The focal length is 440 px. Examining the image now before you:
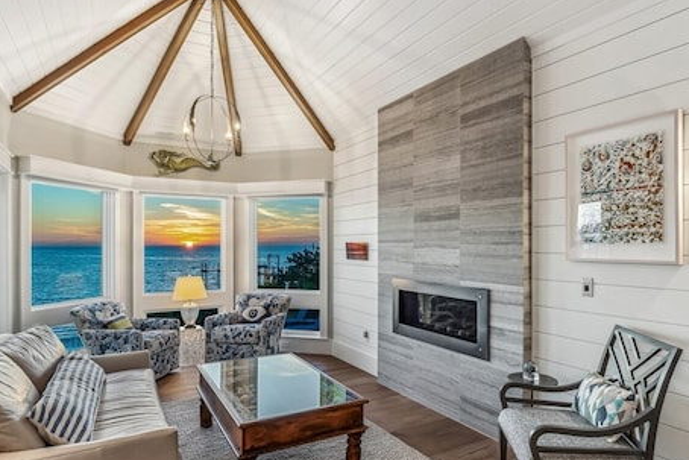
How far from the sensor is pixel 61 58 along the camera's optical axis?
4.28 m

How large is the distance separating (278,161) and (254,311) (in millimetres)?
2194

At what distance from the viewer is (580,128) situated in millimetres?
2894

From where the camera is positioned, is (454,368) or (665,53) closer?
(665,53)

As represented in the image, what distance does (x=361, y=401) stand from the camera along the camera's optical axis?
272 cm

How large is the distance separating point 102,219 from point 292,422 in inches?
176

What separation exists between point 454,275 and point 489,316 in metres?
0.51

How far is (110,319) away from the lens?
4709 millimetres

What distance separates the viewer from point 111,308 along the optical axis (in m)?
4.88

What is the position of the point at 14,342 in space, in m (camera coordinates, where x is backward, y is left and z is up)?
(-2.88, 2.10, -0.72)

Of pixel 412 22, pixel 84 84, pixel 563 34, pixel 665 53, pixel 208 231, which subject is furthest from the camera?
pixel 208 231

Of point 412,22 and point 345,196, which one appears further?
point 345,196

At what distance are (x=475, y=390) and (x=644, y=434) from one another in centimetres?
150

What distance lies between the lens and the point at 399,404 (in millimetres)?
4077

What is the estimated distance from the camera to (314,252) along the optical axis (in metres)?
6.25

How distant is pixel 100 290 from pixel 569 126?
5.58 metres

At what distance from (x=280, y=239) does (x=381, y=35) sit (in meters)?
3.30

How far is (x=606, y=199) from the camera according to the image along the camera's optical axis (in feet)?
8.92

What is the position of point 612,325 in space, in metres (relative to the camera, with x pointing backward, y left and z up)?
(-2.67, -1.68, -0.60)

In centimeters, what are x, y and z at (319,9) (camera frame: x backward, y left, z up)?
(-407, 22, 198)

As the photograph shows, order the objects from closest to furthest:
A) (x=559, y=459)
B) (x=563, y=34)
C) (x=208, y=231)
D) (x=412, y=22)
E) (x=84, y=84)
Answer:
(x=559, y=459), (x=563, y=34), (x=412, y=22), (x=84, y=84), (x=208, y=231)

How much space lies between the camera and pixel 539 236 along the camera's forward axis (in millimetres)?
3165

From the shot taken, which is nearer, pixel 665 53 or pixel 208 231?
pixel 665 53
